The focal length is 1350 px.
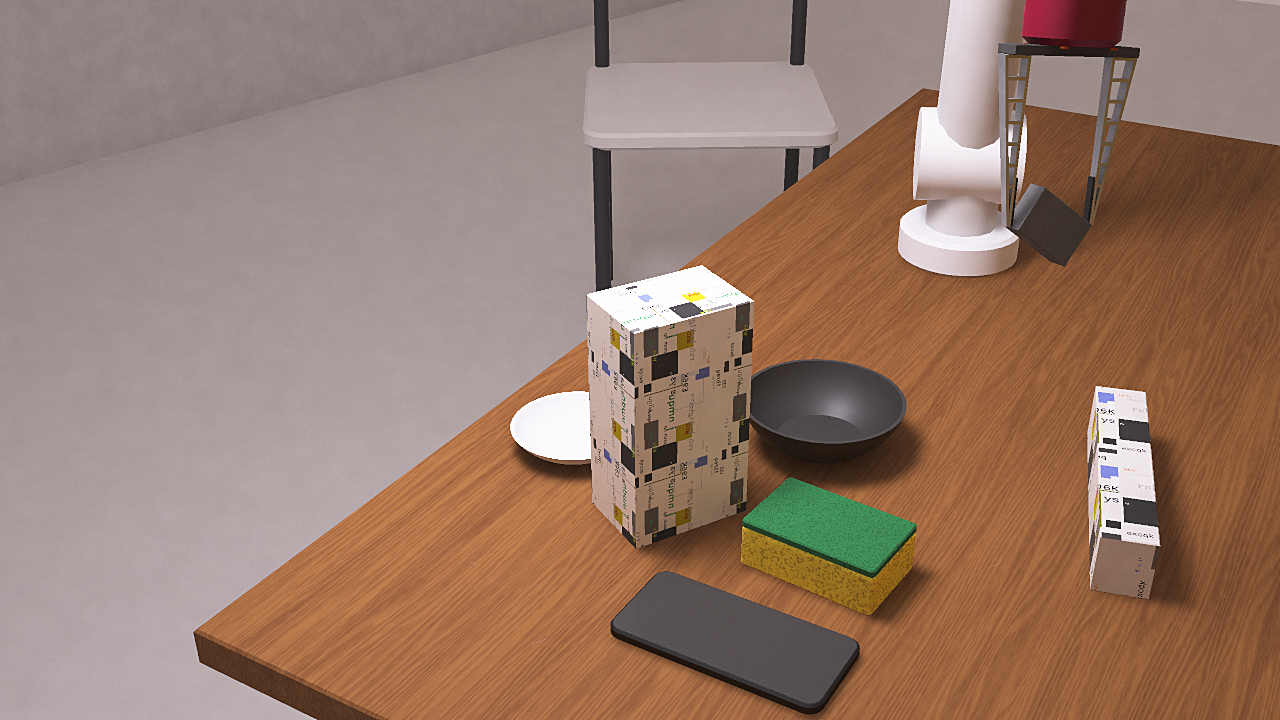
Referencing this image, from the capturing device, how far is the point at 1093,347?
47.51 inches

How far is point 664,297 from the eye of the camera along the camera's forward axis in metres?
0.911

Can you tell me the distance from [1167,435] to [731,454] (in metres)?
0.376

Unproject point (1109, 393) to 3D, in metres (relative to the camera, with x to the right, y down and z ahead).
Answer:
(0.365, 0.026, 1.047)

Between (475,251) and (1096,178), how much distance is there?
7.368 feet

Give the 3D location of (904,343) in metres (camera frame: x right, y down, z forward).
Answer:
(0.238, -0.015, 1.216)

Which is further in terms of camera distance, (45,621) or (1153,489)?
(45,621)

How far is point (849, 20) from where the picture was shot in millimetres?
4649

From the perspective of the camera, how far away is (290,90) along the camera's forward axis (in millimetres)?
3846

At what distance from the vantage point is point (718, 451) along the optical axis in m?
0.950

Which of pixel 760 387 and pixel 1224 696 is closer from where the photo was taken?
pixel 1224 696

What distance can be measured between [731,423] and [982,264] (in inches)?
19.18

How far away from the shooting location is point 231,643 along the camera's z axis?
2.841 feet

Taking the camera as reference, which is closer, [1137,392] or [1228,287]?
[1137,392]

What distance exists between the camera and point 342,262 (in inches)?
115.43

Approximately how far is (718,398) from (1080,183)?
31.72 inches

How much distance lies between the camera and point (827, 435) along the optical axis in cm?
107.3
